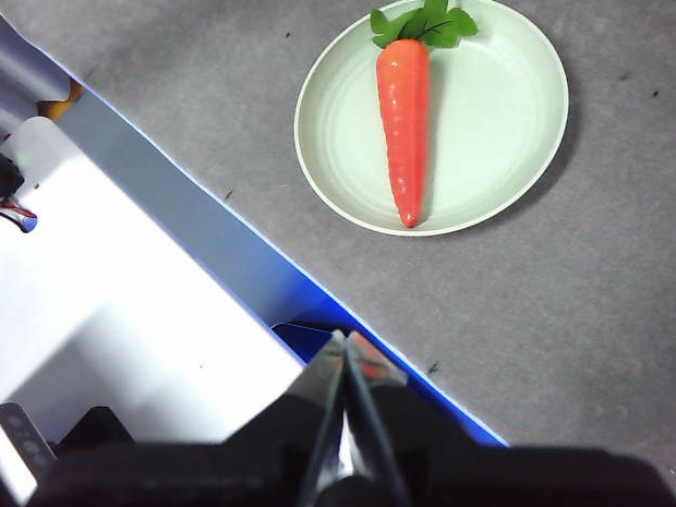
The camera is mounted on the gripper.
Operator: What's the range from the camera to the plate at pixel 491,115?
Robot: 0.370 meters
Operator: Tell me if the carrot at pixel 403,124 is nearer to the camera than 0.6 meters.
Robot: Yes
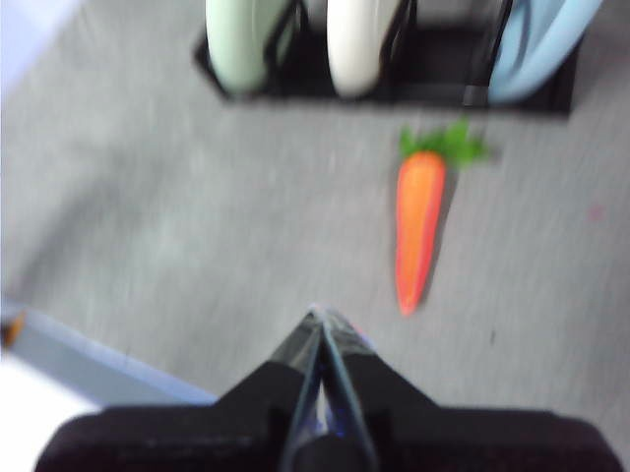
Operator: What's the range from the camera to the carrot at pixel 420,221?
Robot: 0.380 meters
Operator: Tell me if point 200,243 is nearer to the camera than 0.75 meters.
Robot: Yes
